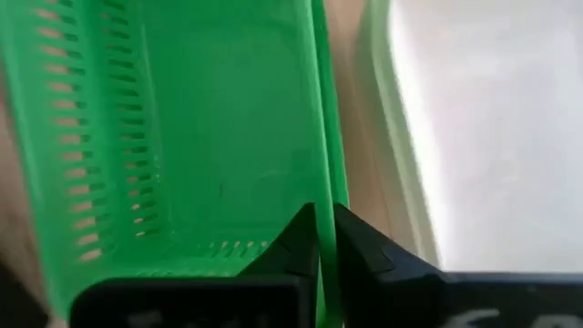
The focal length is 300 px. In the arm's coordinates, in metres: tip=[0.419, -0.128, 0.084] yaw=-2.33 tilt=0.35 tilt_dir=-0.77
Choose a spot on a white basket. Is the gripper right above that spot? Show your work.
White basket: pixel (474, 128)
Going straight down, the gripper lands at: (310, 192)
Gap right in the picture ~ 0.107 m
Gap up in the picture ~ 0.042 m
Picture right, in the arm's axes = (cos(yaw), sin(yaw)) = (cos(-2.33), sin(-2.33)) = (-0.688, -0.725)
Picture up, in the arm's axes = (-sin(yaw), cos(yaw)) = (0.725, -0.688)
Move = gap right * picture right + gap up * picture up = 0.107 * (-0.688, -0.725) + 0.042 * (0.725, -0.688) = (-0.043, -0.106) m
Target = tip + move = (0.419, -0.128) + (-0.043, -0.106) = (0.376, -0.234) m
Length of the move = sqrt((-0.043)**2 + (-0.106)**2) = 0.114 m
Lined up (within 0.02 m)? 0.114 >= 0.02, so no
